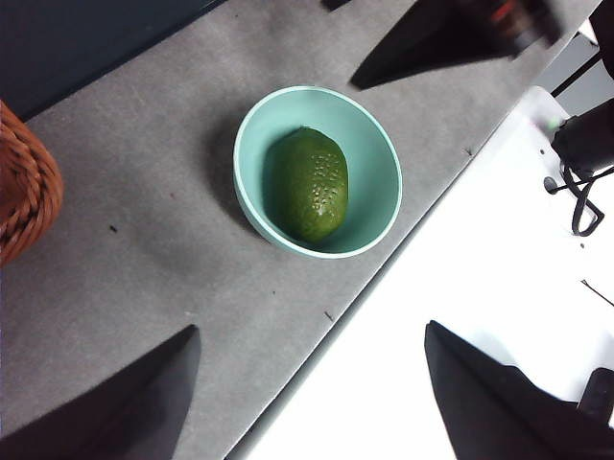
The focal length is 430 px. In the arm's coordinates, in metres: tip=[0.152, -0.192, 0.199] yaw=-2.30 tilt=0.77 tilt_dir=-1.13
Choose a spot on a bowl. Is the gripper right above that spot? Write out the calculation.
Bowl: pixel (372, 152)
Going straight down, the gripper lands at: (219, 362)
Offset right in the picture ≈ 0.096 m
Offset up in the picture ≈ 0.149 m
Picture right, in the arm's axes = (cos(yaw), sin(yaw)) = (cos(-2.30), sin(-2.30)) = (-0.666, -0.746)
Picture up, in the arm's axes = (-sin(yaw), cos(yaw)) = (0.746, -0.666)
Move = offset right · picture right + offset up · picture up = 0.096 · (-0.666, -0.746) + 0.149 · (0.746, -0.666) = (0.047, -0.171) m
New position = tip + move = (0.152, -0.192) + (0.047, -0.171) = (0.199, -0.363) m
Distance to move = √(0.047² + (-0.171)²) = 0.177 m
Lined up (within 0.02 m)? 0.177 ≥ 0.02, so no
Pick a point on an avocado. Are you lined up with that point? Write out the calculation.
Avocado: pixel (309, 183)
Going straight down, the gripper lands at: (219, 362)
Offset right in the picture ≈ 0.042 m
Offset up in the picture ≈ 0.110 m
Picture right, in the arm's axes = (cos(yaw), sin(yaw)) = (cos(-2.30), sin(-2.30)) = (-0.666, -0.746)
Picture up, in the arm's axes = (-sin(yaw), cos(yaw)) = (0.746, -0.666)
Move = offset right · picture right + offset up · picture up = 0.042 · (-0.666, -0.746) + 0.110 · (0.746, -0.666) = (0.054, -0.105) m
New position = tip + move = (0.152, -0.192) + (0.054, -0.105) = (0.206, -0.297) m
Distance to move = √(0.054² + (-0.105)²) = 0.118 m
Lined up (within 0.02 m)? 0.118 ≥ 0.02, so no
